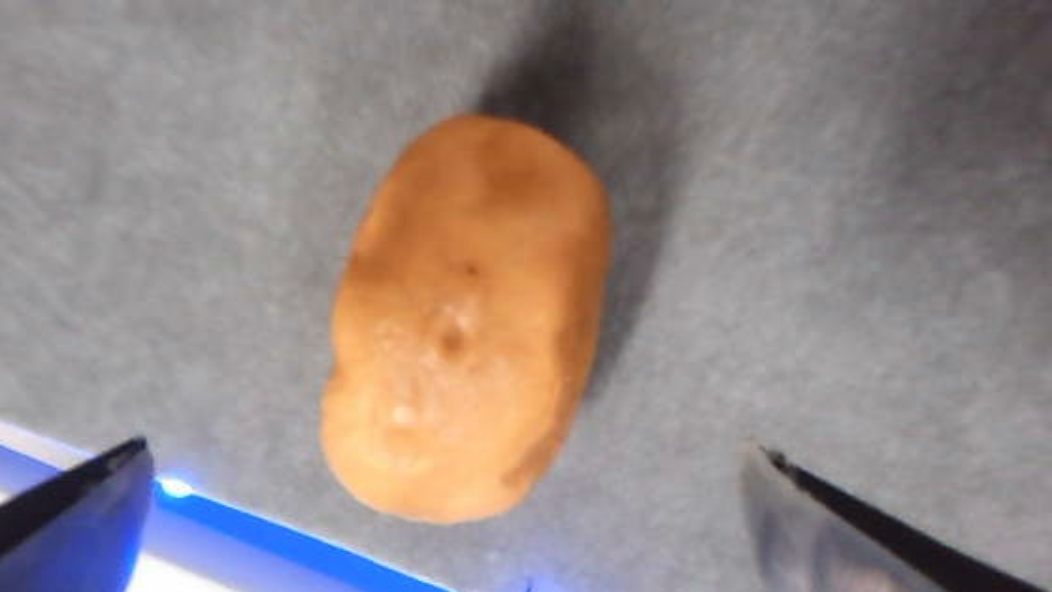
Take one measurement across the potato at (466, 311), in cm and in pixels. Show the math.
Real size ≈ 8.4 cm
Endpoints: (431, 523), (499, 119)
Size in pixels = √((499 - 431)² + (523 - 119)²) = 410 px
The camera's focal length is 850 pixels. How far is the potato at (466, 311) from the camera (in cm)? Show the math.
Distance from the camera = focal length × real size / size in pixels = 850 × 8.4 / 410 = 17.4 cm
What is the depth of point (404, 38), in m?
0.21
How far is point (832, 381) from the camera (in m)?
0.21
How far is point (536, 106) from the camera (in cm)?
20.9
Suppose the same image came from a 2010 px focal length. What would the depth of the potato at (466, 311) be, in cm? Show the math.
Distance from the camera = focal length × real size / size in pixels = 2010 × 8.4 / 410 = 41.2 cm
